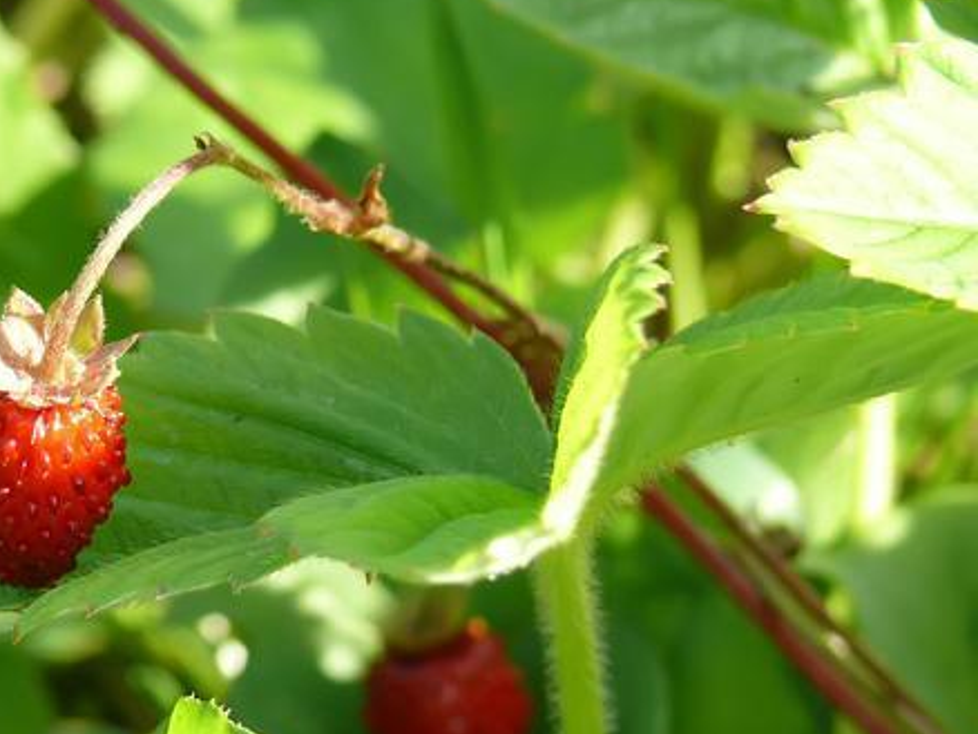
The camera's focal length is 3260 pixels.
From the lens, the strawberry stem located at (x=114, y=246) is about 198 millimetres away.
Measured from the camera, the serrated leaf located at (x=233, y=471) is 211 millimetres away.
